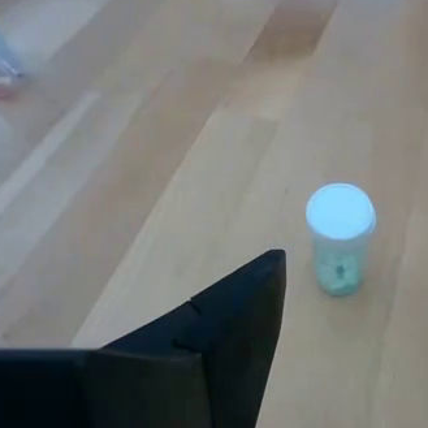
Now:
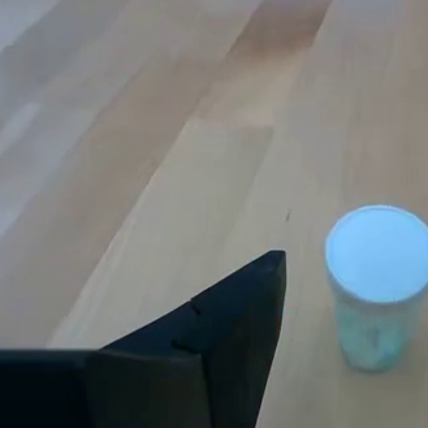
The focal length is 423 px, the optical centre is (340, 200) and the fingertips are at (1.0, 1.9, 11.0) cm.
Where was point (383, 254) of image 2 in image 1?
[341, 214]
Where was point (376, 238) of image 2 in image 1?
[338, 205]
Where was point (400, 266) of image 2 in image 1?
[350, 222]
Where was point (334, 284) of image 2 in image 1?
[313, 233]
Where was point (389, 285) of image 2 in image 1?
[343, 232]
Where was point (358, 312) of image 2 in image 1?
[329, 252]
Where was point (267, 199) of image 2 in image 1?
[269, 177]
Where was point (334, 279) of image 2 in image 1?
[313, 230]
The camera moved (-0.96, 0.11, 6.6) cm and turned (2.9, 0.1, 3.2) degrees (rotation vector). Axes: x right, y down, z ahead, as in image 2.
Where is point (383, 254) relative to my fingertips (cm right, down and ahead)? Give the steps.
Same point in image 1: (341, 214)
Lens distortion: small
Without the rotation = (341, 214) rotated by (-2.9, -0.1, -3.2) degrees = (342, 235)
Parallax in x = 342 - 383 = -41 px
Pixels from centre = 342 - 340 = 2 px
Depth = (focal length · move right - pixels from centre · move ahead) / parallax = (423 · (-0.96) - 2 · 6.6) / (-41) = (-406.08 - 13.2) / (-41) = -419.28 / (-41) = 10.2 cm
Right of the camera = (x - centre x) · depth / focal length = (383 - 340) · 10.2 / 423 = 1.0 cm
Down from the camera = (y - centre y) · depth / focal length = (254 - 200) · 10.2 / 423 = 1.3 cm
From the fingertips = (right, down, depth) - fingertips = (1.0, 1.3, 10.2) - (1.0, 1.9, 11.0) = (0.0, -0.6, -0.8) cm
Between the fingers? yes
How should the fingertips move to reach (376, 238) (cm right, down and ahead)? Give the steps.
Same point in image 1: (338, 205)
Lens distortion: small
Without the rotation = (338, 205) rotated by (-2.9, -0.1, -3.2) degrees = (338, 227)
Parallax in x = 338 - 376 = -38 px
Pixels from centre = 338 - 340 = -2 px
Depth = (focal length · move right - pixels from centre · move ahead) / parallax = (423 · (-0.96) - (-2) · 6.6) / (-38) = (-406.08 - (-13.2)) / (-38) = -392.88 / (-38) = 10.3 cm
Right of the camera = (x - centre x) · depth / focal length = (376 - 340) · 10.3 / 423 = 0.9 cm
Down from the camera = (y - centre y) · depth / focal length = (238 - 200) · 10.3 / 423 = 0.9 cm
From the fingertips = (right, down, depth) - fingertips = (0.9, 0.9, 10.3) - (1.0, 1.9, 11.0) = (-0.1, -1.0, -0.7) cm
Between the fingers? maybe
